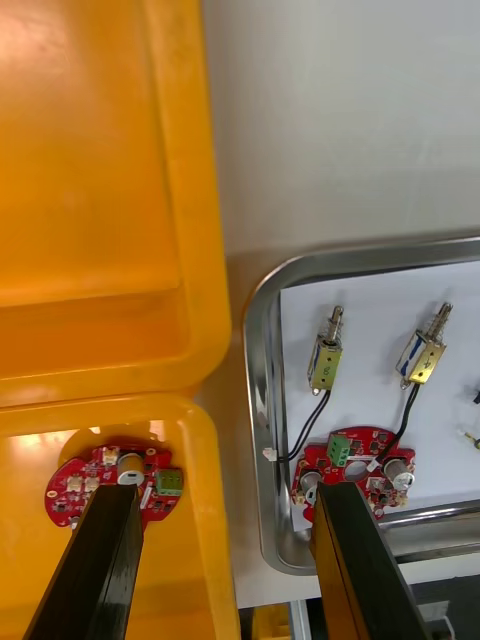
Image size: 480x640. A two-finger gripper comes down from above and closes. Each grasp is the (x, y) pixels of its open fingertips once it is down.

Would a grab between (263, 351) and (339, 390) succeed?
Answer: No

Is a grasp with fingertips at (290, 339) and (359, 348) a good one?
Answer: Yes

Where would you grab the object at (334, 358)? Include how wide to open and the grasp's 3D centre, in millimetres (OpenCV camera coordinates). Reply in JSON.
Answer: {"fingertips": [[297, 337], [353, 348]], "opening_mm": 37, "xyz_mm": [58, 20, 239]}

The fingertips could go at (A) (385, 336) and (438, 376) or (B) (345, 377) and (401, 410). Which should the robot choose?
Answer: A

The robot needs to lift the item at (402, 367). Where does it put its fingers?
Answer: [[368, 352], [476, 344]]

